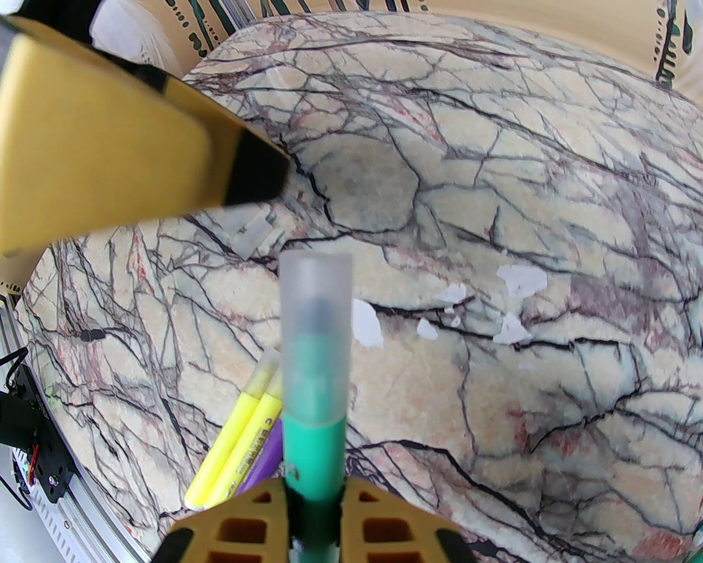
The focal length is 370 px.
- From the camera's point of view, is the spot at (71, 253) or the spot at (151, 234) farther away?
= spot at (71, 253)
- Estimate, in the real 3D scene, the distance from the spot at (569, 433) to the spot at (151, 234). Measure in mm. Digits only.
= 407
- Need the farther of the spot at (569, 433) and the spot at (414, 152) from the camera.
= spot at (414, 152)
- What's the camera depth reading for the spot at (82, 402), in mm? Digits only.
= 301
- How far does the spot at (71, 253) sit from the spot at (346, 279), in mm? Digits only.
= 489
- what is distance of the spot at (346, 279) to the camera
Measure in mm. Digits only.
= 71
